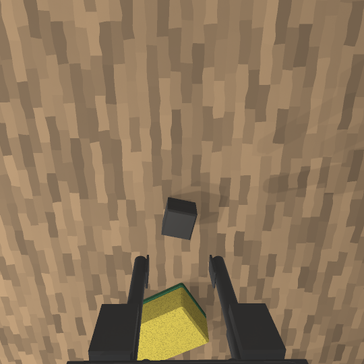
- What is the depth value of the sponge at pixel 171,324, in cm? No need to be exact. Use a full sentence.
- Along the camera's viewing axis, the sponge at pixel 171,324 is 27 cm out.
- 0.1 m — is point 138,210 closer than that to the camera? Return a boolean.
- false
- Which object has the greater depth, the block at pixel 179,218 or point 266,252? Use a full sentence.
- Out of the block at pixel 179,218 and point 266,252, the one further from the camera is point 266,252.
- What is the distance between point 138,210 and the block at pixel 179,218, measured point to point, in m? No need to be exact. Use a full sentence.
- The real-world distance between point 138,210 and the block at pixel 179,218 is approximately 0.05 m.
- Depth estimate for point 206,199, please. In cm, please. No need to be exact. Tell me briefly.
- Point 206,199 is at a depth of 26 cm.
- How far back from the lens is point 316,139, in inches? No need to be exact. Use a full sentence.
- From the viewpoint of this photo, point 316,139 is 10 in away.
